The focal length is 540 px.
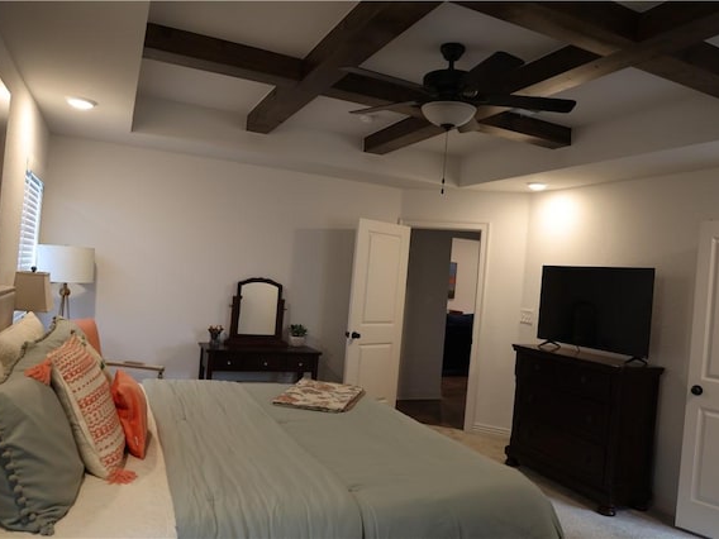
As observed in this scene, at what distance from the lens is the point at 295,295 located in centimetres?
509

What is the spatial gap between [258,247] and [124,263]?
1.14 metres

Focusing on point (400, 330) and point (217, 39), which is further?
point (400, 330)

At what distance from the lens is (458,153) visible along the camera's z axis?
5.00 meters

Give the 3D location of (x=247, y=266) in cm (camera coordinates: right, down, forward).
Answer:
(-101, -3, 489)

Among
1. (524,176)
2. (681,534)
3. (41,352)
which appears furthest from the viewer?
(524,176)

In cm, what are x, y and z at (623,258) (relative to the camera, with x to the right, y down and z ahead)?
(203, -8, 423)

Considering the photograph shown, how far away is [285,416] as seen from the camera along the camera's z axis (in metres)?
2.69

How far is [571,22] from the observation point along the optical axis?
2.20m

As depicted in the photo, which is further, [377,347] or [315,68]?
[377,347]

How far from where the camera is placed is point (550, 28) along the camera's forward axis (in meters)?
2.20

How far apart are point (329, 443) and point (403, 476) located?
1.42 feet

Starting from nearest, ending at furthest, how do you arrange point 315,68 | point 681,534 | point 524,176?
1. point 315,68
2. point 681,534
3. point 524,176

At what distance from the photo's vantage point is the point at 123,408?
210cm

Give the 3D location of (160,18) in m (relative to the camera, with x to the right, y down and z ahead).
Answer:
(-0.97, -1.23, 2.64)

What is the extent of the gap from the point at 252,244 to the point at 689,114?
135 inches

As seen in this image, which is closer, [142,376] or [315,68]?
[315,68]

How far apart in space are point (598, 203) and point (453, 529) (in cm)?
340

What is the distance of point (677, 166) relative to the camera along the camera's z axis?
371 centimetres

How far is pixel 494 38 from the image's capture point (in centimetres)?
266

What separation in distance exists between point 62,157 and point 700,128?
444 centimetres

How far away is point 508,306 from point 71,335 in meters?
3.93

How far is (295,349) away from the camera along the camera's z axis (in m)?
4.73
